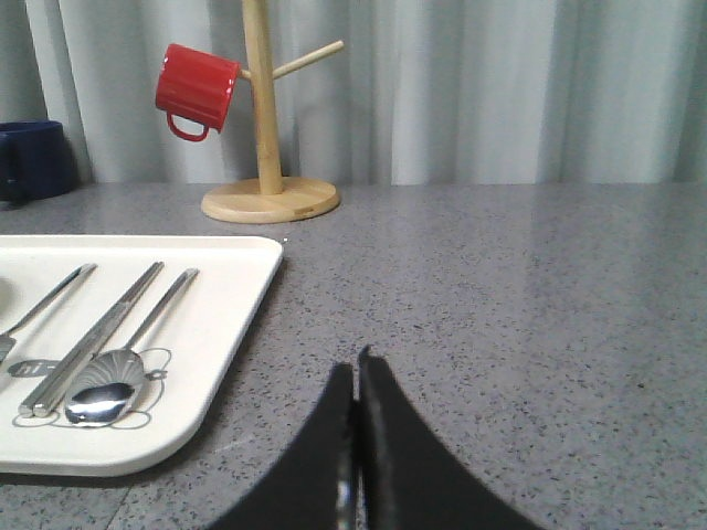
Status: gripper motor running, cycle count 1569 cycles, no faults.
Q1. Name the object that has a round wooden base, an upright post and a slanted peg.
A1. a wooden mug stand

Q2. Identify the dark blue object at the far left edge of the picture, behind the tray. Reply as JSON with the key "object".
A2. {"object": "mug"}

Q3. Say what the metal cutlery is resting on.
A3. a white tray

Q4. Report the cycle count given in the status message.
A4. The cycle count is 1569 cycles.

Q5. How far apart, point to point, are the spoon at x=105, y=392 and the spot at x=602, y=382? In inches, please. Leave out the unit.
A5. 10.0

